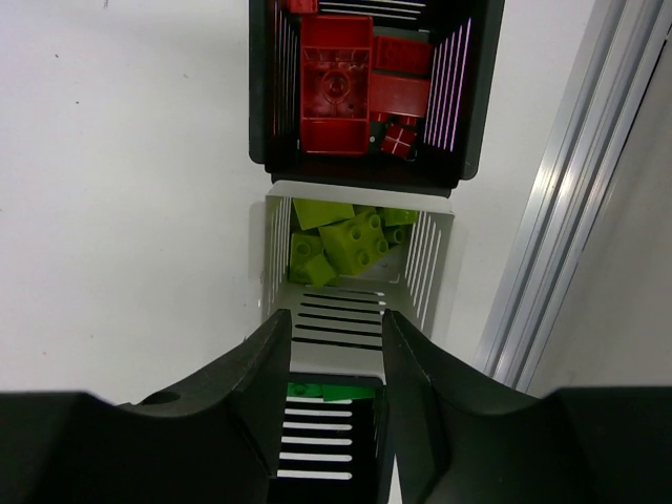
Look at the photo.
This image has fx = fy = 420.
Operator: Trimming one side off the image so that the black slatted bin located at (460, 28) stays in, which side goes, the right or left?
A) left B) right
Robot: A
Operator: Could the gripper sweep through the whole left half of the photo and hit the part of the black slatted bin located at (460, 28)?
A) no B) yes
Robot: A
